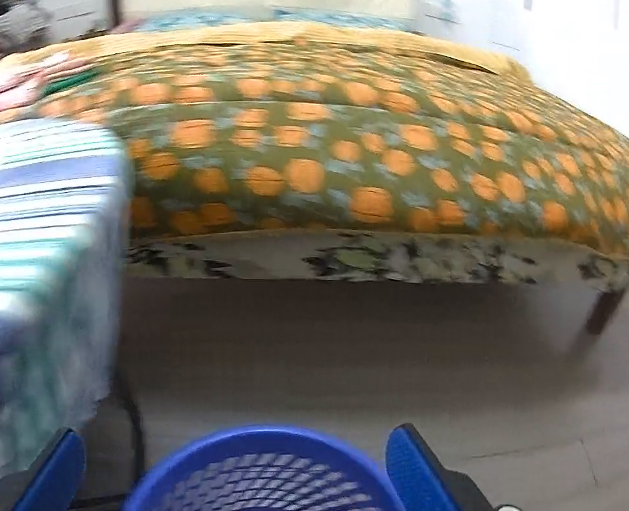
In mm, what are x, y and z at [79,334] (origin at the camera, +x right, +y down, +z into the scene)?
(-164, 52, 242)

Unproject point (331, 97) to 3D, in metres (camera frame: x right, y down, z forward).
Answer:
(0.032, -0.224, 0.538)

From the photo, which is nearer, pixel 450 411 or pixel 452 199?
pixel 452 199

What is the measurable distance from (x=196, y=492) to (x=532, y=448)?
2.035ft

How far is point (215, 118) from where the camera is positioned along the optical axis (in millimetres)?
493

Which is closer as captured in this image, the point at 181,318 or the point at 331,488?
the point at 331,488

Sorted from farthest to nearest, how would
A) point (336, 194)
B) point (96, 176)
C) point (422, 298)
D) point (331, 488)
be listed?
point (422, 298) > point (336, 194) > point (331, 488) > point (96, 176)

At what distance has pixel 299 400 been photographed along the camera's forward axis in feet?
2.141

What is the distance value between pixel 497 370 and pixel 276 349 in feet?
1.547

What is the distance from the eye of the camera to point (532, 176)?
53.9cm

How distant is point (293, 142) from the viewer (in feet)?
1.624

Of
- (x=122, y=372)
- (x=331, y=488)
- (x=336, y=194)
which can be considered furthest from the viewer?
(x=122, y=372)

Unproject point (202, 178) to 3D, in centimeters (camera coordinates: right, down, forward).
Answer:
(-13.4, -9.7, 47.3)

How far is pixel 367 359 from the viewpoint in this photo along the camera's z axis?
746mm

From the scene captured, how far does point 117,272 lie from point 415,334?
655 mm

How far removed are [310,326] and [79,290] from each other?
2.001 ft

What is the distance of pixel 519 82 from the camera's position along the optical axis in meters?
1.125

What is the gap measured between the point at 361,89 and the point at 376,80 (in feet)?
0.223

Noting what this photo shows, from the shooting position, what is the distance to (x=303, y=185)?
484 millimetres

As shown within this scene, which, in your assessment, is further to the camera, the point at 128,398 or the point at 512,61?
the point at 512,61

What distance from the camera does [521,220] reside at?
525 millimetres

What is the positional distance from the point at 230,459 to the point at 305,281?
59.2 cm

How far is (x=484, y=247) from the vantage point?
2.202 feet
